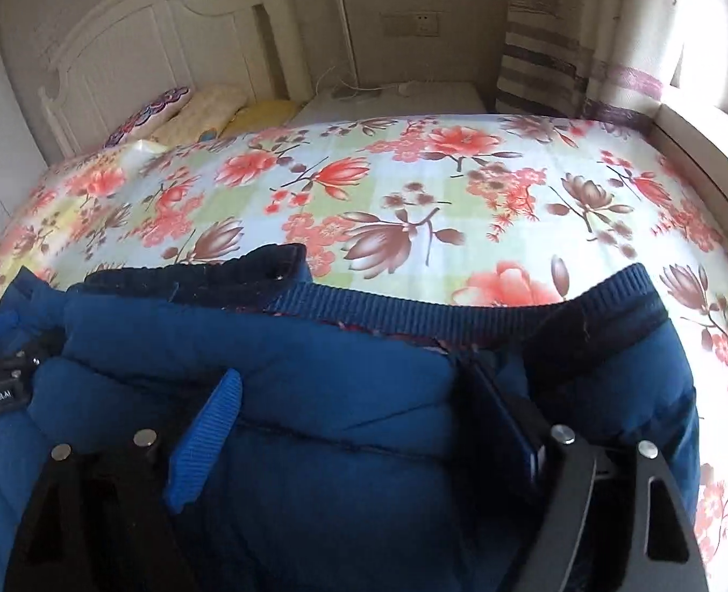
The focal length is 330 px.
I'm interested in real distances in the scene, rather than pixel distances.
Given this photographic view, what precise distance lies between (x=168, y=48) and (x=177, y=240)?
116.0 centimetres

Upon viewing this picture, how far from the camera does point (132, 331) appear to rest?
12.9 cm

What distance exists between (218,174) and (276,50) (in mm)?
833

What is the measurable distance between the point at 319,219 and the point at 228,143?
0.257 m

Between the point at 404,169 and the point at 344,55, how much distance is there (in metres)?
0.872

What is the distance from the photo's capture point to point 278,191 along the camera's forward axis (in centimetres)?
29.2

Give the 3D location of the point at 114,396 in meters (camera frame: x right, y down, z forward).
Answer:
(-0.118, 0.049, 0.120)

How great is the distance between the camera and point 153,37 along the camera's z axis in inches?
30.21

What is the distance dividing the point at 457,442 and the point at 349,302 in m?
0.077

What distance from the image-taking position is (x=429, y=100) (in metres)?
0.772

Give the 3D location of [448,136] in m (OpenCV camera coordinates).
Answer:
(0.091, -0.170, 0.320)

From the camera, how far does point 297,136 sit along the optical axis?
368 mm

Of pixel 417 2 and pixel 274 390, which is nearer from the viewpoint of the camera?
pixel 274 390

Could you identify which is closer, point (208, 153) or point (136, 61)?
point (208, 153)

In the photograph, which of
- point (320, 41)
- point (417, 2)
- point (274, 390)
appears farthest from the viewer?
point (320, 41)

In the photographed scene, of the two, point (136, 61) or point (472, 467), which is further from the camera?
point (136, 61)

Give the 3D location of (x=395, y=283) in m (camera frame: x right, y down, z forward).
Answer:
(0.019, -0.007, 0.205)

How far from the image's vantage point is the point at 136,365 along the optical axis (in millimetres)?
122

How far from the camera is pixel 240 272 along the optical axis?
0.641 ft

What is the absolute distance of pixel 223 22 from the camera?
75.0 cm

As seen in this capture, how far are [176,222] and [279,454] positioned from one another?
0.280 meters

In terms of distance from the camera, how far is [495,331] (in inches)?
5.39

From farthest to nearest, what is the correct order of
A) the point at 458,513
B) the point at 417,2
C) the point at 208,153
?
the point at 417,2 → the point at 208,153 → the point at 458,513
